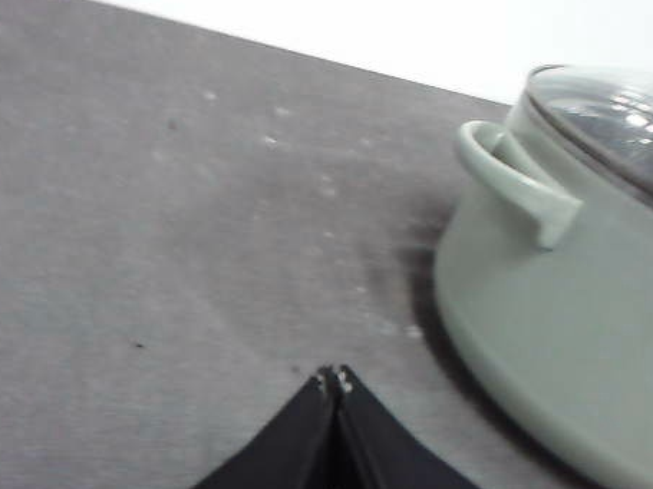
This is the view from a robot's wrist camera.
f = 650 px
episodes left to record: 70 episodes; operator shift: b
> distance from camera to the point at (381,220), in cm?
48.1 centimeters.
> Can you estimate how far the point at (86,81) is from the pot seen at (609,297), in cm?
43.5 centimeters.
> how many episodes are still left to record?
there are 70 episodes left to record.
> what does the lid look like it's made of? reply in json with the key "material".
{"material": "glass"}
> What's the camera's distance to the pot seen at (609,297), in cm?
26.4 centimeters.
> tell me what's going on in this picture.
a pale green pot with a see-through lid sits on a grey, speckled surface, partly cut off by the right side of the frame. the dark tips of a gripper poke in at the bottom, and most of the surface is empty. the area beyond the surface is bright white.
> Estimate the distance from the camera to the point at (333,79). Report lengths in cm.
71.9 centimeters.
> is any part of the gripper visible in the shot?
yes, at the bottom edge
